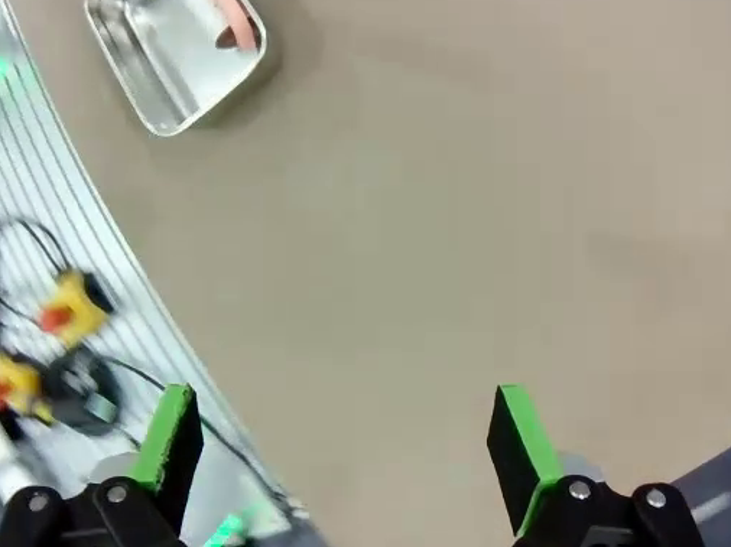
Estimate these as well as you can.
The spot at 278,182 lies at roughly 432 mm from the camera.
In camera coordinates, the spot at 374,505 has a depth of 481 mm.
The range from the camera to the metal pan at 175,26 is 425 mm.
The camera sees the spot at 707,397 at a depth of 390 mm.
